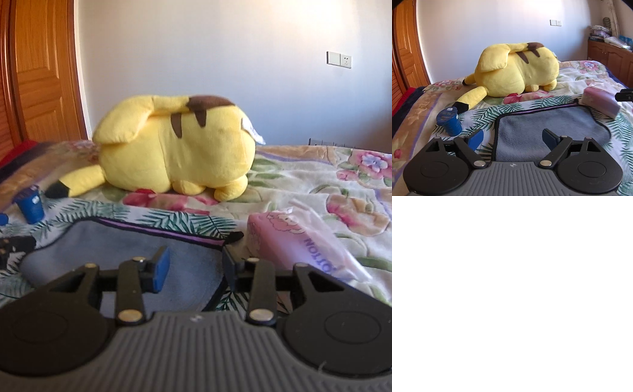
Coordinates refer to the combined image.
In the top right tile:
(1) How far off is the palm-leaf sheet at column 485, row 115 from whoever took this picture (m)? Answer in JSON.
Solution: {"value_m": 0.352}
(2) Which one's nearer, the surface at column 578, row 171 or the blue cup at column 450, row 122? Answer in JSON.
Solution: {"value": "surface at column 578, row 171"}
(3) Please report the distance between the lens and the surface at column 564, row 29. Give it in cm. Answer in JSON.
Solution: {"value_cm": 116.7}
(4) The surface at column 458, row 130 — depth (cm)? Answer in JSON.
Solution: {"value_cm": 28.2}
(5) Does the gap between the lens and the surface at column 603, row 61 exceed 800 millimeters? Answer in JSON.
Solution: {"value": true}
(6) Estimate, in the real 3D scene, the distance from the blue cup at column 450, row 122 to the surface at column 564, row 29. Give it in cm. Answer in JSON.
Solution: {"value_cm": 164.5}
